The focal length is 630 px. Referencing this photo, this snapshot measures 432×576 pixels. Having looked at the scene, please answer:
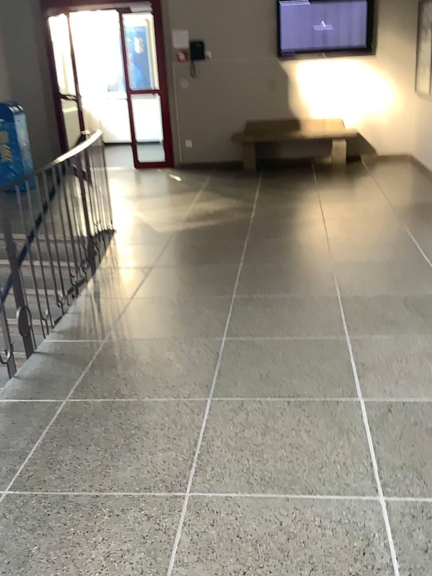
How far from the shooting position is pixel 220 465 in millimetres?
2428

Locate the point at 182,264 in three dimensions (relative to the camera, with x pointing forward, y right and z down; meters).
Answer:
(4.83, -0.26, -0.18)

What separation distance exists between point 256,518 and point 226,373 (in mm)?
1073

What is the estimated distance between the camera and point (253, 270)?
4.61 metres

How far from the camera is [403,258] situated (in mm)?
4651

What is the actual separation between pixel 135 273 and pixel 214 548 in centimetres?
290

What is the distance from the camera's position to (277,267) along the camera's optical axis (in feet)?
15.2

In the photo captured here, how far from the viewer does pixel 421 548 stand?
195 cm

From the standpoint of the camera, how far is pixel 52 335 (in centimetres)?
367

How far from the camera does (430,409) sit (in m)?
2.69

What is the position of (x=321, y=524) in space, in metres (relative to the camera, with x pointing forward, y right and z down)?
(2.08, 0.35, 0.79)

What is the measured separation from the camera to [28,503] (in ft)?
7.49

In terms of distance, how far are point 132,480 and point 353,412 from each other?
1.00 metres

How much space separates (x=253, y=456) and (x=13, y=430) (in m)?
1.07

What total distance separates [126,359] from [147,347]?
0.16 meters

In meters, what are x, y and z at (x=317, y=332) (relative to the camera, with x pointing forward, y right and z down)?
(3.53, 0.57, 0.25)

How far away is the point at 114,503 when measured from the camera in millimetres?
2255

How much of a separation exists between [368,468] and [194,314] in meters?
1.77
